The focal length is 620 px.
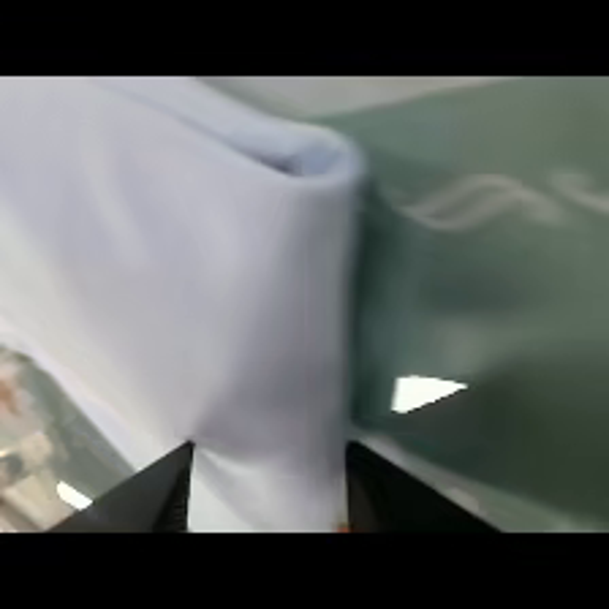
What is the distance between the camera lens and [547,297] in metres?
0.116

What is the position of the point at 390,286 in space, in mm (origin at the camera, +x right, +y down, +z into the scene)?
(29, -12, 143)

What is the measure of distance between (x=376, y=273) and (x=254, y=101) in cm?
4.9

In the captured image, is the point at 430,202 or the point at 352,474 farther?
the point at 352,474

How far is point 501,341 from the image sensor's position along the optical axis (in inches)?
5.04

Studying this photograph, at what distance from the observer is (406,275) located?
5.45 inches

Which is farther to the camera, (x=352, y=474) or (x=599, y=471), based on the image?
(x=352, y=474)

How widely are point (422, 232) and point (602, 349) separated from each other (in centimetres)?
4.1

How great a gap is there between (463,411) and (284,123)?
78 millimetres

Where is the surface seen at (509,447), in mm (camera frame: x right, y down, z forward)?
(55, 24, 140)

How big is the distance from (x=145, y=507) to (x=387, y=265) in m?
0.078

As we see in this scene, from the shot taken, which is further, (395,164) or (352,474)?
(352,474)

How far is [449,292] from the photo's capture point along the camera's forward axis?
132 millimetres

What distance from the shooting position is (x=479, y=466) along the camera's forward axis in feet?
0.490

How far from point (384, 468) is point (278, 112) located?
9.4 centimetres

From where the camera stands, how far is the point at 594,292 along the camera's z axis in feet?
0.358

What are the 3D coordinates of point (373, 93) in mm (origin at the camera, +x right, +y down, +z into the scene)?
(21, -48, 123)

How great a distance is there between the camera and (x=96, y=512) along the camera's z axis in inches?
5.46

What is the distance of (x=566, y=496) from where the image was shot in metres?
0.135

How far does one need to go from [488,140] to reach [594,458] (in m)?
0.066

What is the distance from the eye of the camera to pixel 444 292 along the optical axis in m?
0.133
